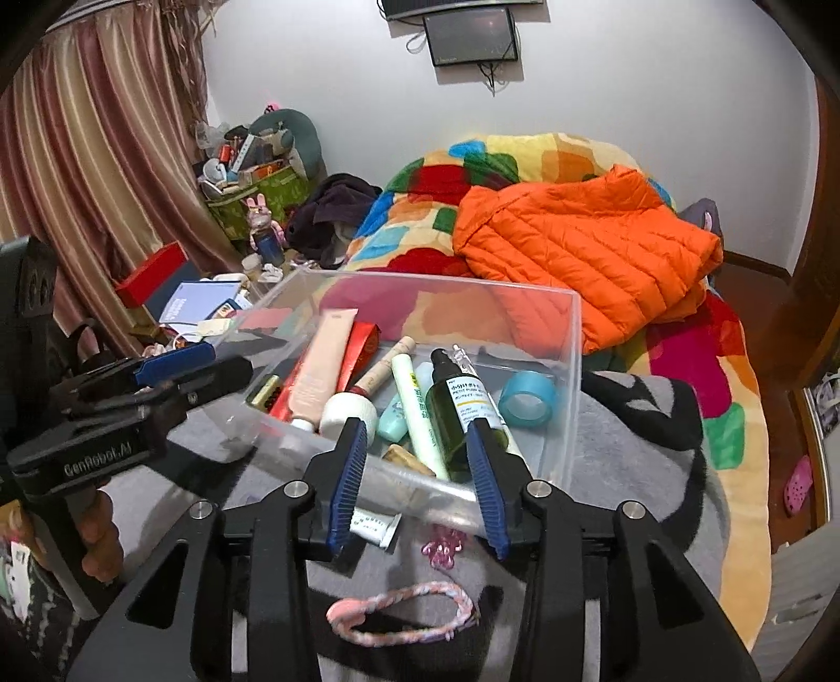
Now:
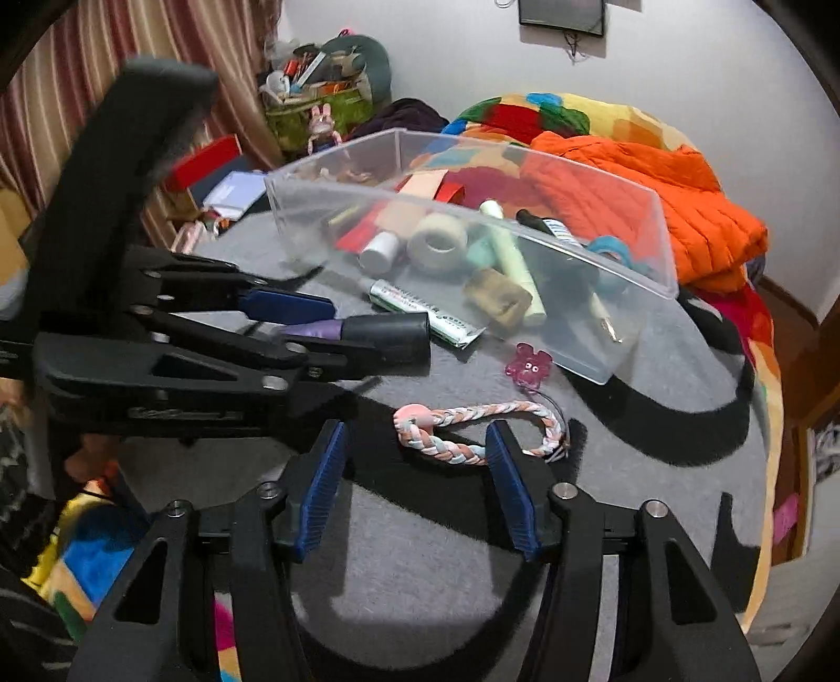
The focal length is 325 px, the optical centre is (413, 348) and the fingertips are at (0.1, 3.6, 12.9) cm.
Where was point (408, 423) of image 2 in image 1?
[336, 622]
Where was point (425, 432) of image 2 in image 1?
[353, 626]
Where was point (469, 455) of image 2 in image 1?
[387, 641]
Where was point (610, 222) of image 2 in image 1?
[537, 328]
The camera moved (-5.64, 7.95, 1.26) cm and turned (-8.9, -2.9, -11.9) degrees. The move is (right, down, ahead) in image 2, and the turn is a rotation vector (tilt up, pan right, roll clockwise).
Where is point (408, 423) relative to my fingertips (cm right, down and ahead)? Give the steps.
Same point in image 1: (336, 622)
Lens distortion: too large to triangulate
Depth ≈ 12.6 cm
Right of the camera = (x - centre x) × depth / focal length = (408 - 413) × 12.6 / 325 = -0.2 cm
Down from the camera = (y - centre y) × depth / focal length = (423 - 348) × 12.6 / 325 = 2.9 cm
Offset = (right, down, depth) - fingertips = (-0.2, 2.9, 12.6) - (0.1, 3.6, 12.9) = (-0.3, -0.7, -0.3) cm
Would closing now pinch that exact spot? yes
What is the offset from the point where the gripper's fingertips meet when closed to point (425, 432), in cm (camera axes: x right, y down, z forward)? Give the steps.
Same point in image 1: (353, 626)
Lens distortion: too large to triangulate
Depth ≈ 12.3 cm
Right of the camera = (x - centre x) × depth / focal length = (425 - 413) × 12.3 / 325 = 0.5 cm
Down from the camera = (y - centre y) × depth / focal length = (432 - 348) × 12.3 / 325 = 3.2 cm
Offset = (right, down, depth) - fingertips = (0.5, 3.2, 12.3) - (0.1, 3.6, 12.9) = (0.4, -0.4, -0.6) cm
Would closing now pinch that exact spot? yes
